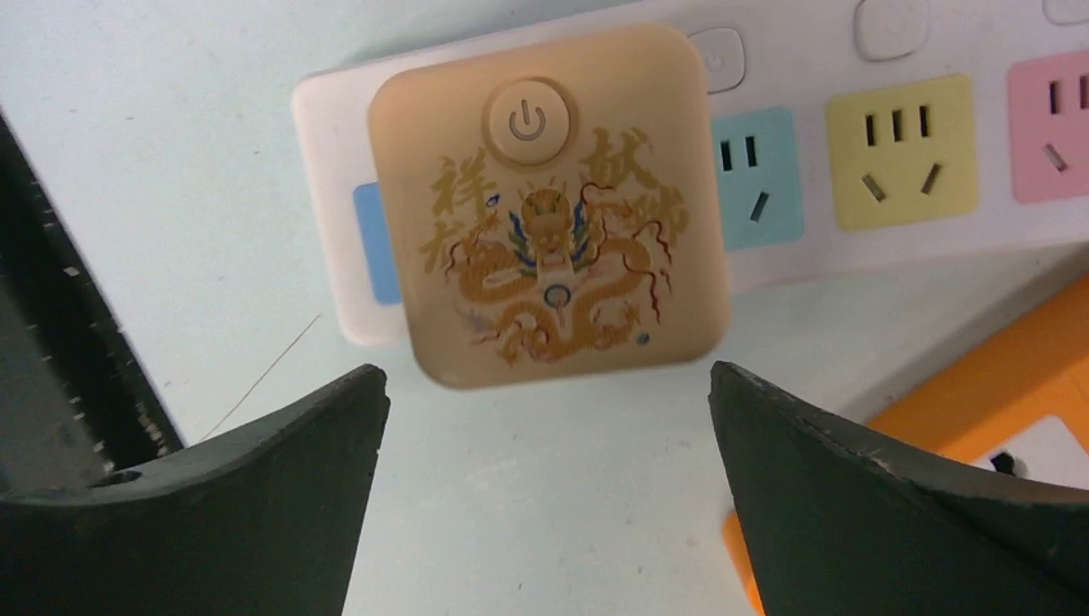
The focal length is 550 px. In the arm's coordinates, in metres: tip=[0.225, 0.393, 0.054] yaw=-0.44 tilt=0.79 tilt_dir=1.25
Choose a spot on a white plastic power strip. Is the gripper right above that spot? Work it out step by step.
White plastic power strip: at (810, 51)
Where the gripper would land: (560, 350)
Gap right in the image ≈ 0.065 m
Gap up in the image ≈ 0.082 m
Image right, in the arm's axes = (cos(yaw), sin(yaw)) = (cos(-0.44), sin(-0.44)) = (0.905, -0.426)
Image up, in the arm's axes = (-sin(yaw), cos(yaw)) = (0.426, 0.905)
Move = gap right × image right + gap up × image up = 0.065 × (0.905, -0.426) + 0.082 × (0.426, 0.905) = (0.094, 0.047) m
New position = tip + move = (0.225, 0.393) + (0.094, 0.047) = (0.319, 0.440) m
Distance to move = √(0.094² + 0.047²) = 0.105 m
Lined up (within 0.02 m)? 0.105 ≥ 0.02, so no
